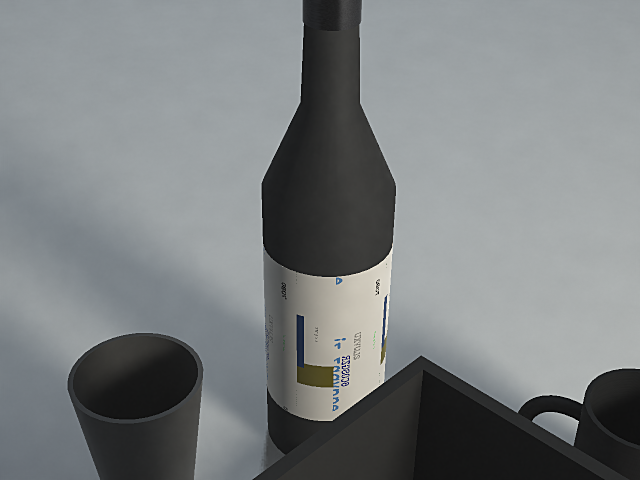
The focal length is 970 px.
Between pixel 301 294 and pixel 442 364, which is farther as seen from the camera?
pixel 442 364

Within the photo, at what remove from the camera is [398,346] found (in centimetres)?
72.0

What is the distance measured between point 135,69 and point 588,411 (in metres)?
0.743

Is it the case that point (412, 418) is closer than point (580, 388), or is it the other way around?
point (412, 418)

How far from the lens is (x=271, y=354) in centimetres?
59.5

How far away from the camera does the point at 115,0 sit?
51.46 inches

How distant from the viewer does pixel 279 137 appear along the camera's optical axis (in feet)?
3.245

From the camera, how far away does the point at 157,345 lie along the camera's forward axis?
0.585 m

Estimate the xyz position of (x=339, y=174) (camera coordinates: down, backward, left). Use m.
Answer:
(-0.035, -0.513, -0.010)

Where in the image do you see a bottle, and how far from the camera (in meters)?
(326, 239), 0.523 meters

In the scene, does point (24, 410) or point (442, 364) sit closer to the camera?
point (24, 410)

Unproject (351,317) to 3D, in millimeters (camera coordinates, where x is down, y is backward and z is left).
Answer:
(44, -556, -18)

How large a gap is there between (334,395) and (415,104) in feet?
1.755

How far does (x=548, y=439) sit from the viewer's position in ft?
1.117

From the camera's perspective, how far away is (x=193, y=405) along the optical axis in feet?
1.790

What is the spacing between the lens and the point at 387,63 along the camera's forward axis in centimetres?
114.5

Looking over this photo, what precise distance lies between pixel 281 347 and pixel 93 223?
334 mm

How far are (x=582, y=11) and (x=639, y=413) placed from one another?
827mm
